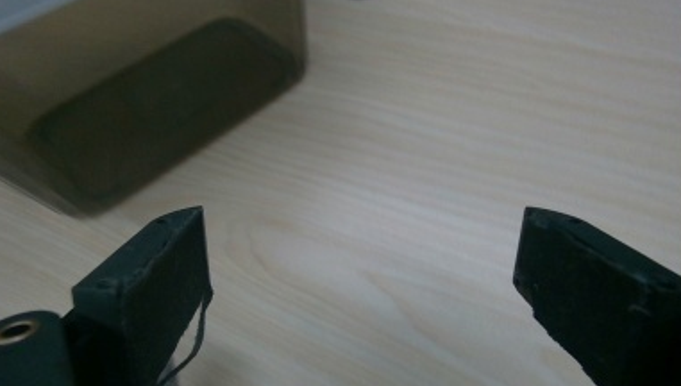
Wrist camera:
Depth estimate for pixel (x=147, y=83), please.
Depth: 20.5 cm.

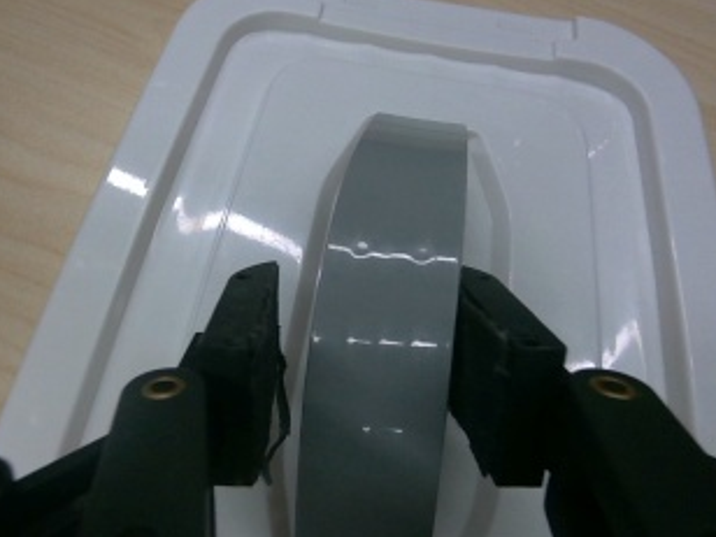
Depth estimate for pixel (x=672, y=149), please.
Depth: 17.1 cm.

